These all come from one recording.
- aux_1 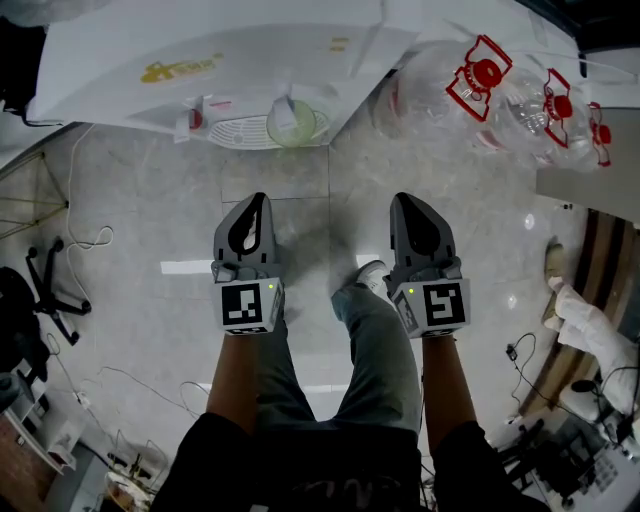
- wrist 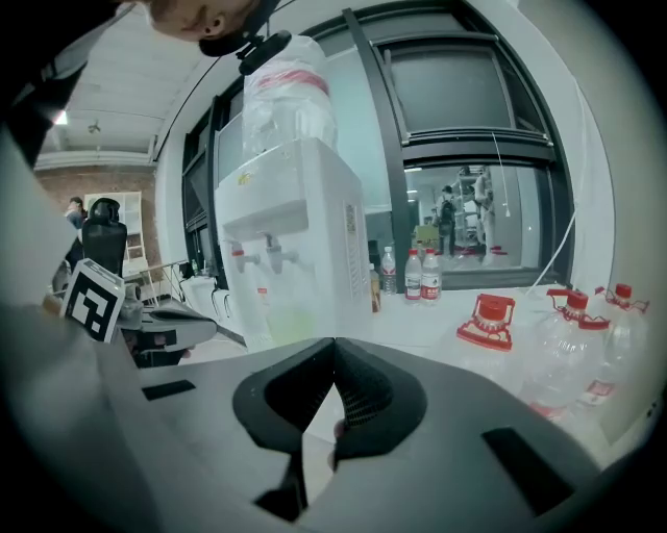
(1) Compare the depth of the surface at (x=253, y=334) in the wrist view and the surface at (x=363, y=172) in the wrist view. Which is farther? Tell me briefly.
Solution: The surface at (x=363, y=172) in the wrist view, by depth.
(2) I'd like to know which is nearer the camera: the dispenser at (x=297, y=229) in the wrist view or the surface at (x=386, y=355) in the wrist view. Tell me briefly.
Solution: The surface at (x=386, y=355) in the wrist view.
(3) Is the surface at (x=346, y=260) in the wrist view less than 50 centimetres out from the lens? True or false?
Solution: true
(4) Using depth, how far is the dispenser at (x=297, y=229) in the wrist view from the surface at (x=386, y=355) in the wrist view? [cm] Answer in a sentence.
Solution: It's about 24.6 centimetres.
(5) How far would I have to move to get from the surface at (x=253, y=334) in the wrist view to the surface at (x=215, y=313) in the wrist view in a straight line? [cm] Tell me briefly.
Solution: Close to 107.1 centimetres.
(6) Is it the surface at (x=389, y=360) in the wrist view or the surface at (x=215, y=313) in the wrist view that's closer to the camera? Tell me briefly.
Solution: Should be the surface at (x=389, y=360) in the wrist view.
